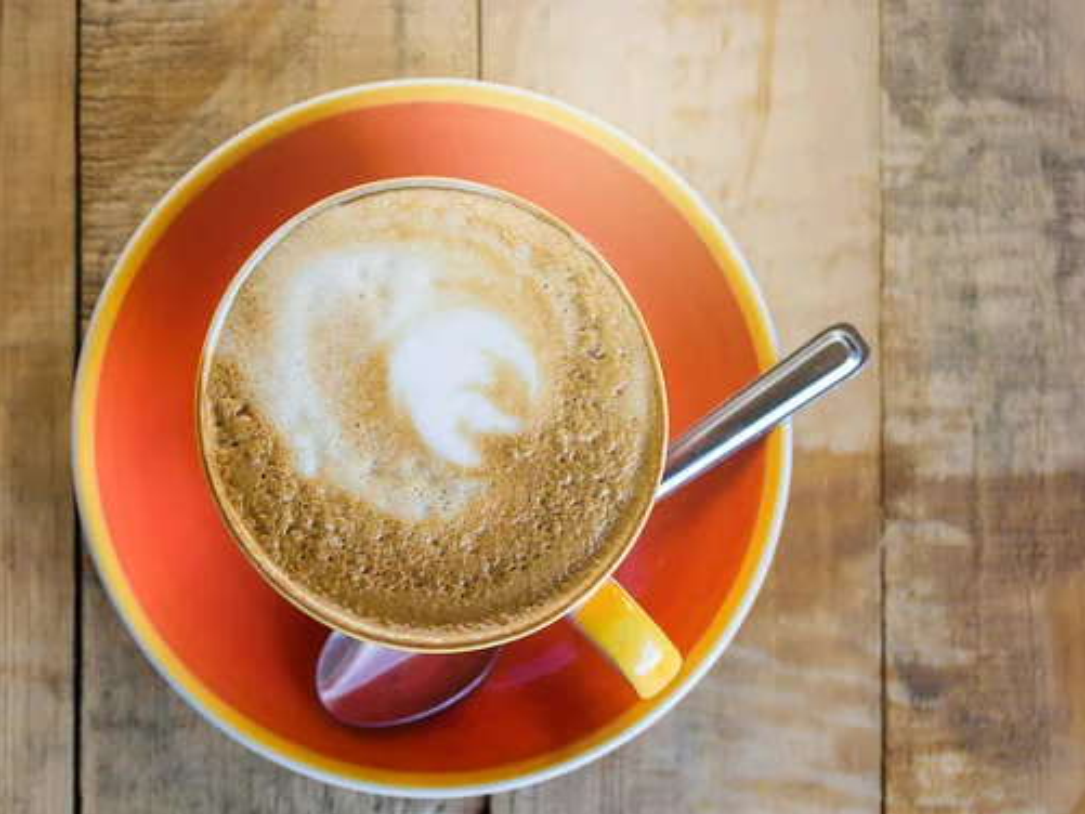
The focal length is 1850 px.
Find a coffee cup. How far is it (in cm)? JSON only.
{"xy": [438, 425], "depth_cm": 35.1}
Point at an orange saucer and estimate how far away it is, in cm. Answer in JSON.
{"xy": [224, 587], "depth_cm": 38.9}
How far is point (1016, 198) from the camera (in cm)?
42.9
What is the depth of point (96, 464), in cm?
38.1
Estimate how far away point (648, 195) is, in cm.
38.6
